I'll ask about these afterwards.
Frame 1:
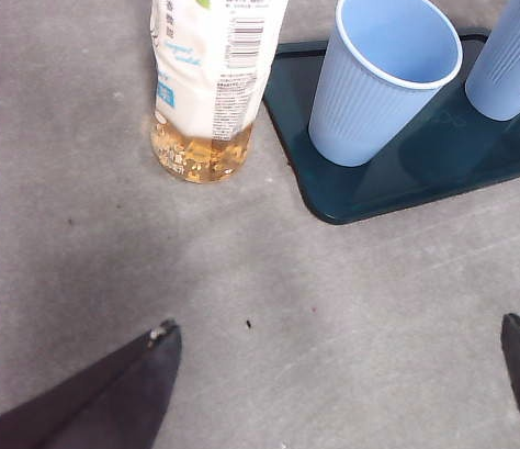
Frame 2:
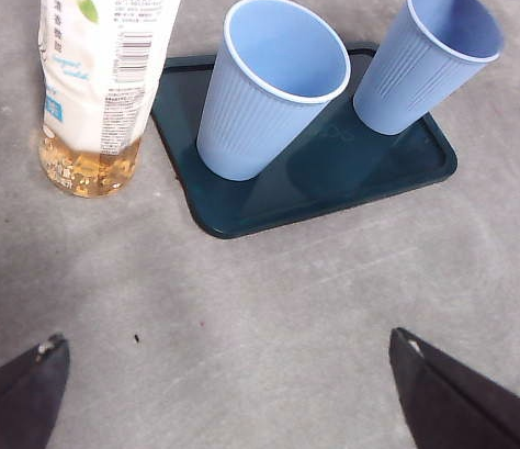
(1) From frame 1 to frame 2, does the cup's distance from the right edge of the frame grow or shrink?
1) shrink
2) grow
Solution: 2
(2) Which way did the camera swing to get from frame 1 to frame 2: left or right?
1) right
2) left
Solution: 1
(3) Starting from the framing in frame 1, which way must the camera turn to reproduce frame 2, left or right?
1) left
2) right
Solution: 2
